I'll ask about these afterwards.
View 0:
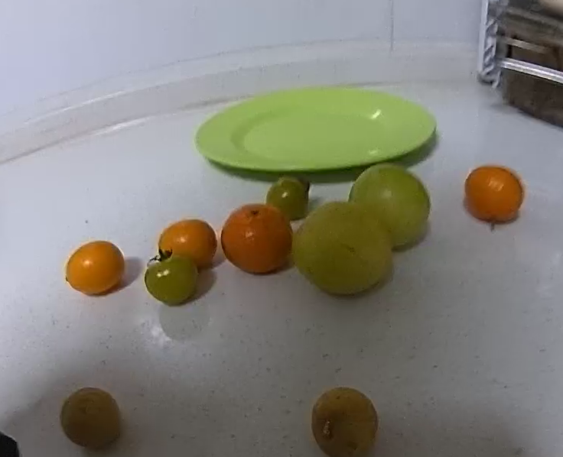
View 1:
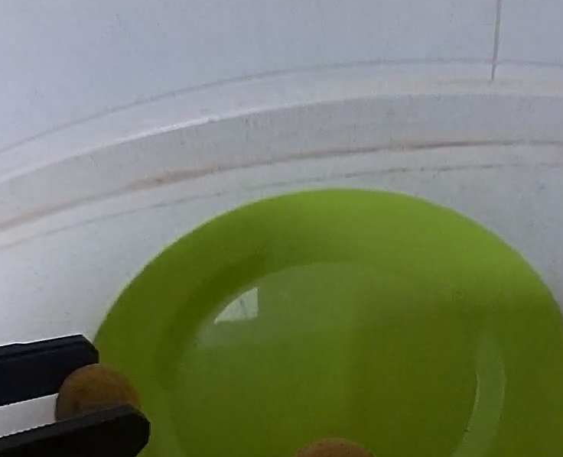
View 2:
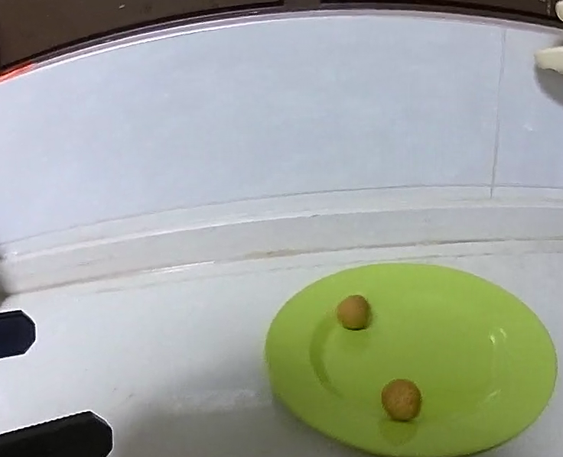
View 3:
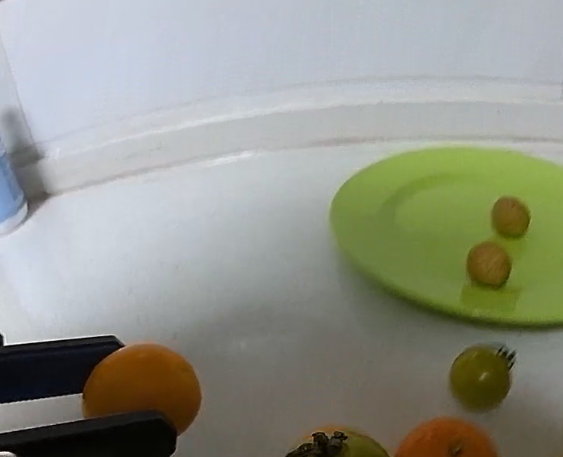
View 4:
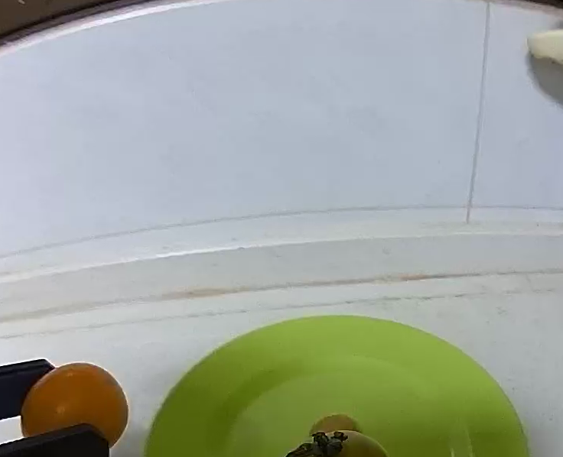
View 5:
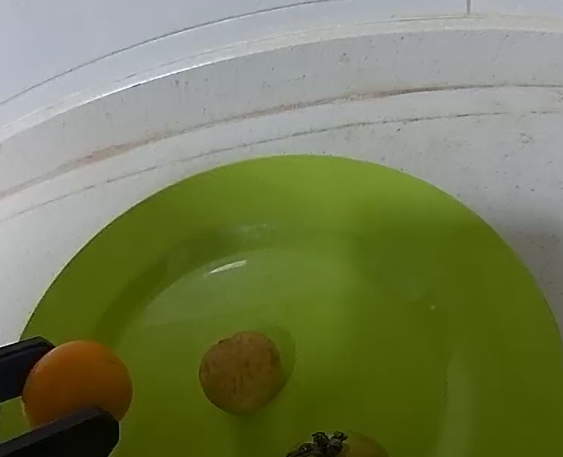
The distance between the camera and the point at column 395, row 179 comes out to 20.1 centimeters.
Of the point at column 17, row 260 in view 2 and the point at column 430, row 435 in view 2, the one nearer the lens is the point at column 430, row 435 in view 2.
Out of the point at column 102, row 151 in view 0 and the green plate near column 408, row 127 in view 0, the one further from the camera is the point at column 102, row 151 in view 0.
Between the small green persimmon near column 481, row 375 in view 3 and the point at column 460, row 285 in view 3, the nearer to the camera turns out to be the small green persimmon near column 481, row 375 in view 3.
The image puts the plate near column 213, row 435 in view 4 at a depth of 26.3 centimeters.
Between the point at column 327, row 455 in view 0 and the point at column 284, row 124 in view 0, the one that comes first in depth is the point at column 327, row 455 in view 0.
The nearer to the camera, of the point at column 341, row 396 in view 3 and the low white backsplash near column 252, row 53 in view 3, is the point at column 341, row 396 in view 3.
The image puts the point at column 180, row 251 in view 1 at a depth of 25.5 centimeters.
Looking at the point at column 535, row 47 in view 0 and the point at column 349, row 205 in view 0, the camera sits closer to the point at column 349, row 205 in view 0.
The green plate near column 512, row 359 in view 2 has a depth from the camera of 31.4 centimeters.
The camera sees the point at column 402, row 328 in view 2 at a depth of 37.1 centimeters.
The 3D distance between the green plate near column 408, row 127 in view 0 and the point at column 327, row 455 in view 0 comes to 33.9 centimeters.
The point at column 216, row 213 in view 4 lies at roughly 39.8 centimeters from the camera.
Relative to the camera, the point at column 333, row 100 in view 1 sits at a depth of 31.6 centimeters.
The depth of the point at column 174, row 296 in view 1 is 23.7 centimeters.
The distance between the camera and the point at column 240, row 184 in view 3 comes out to 43.4 centimeters.
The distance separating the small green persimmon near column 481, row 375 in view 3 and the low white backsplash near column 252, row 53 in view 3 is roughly 38.0 centimeters.
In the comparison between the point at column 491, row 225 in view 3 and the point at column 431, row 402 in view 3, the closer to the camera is the point at column 431, row 402 in view 3.
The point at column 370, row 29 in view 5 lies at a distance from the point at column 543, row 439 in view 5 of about 23.1 centimeters.
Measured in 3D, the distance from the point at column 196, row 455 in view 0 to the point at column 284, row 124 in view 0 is 36.9 centimeters.
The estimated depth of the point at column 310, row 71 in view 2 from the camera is 44.6 centimeters.
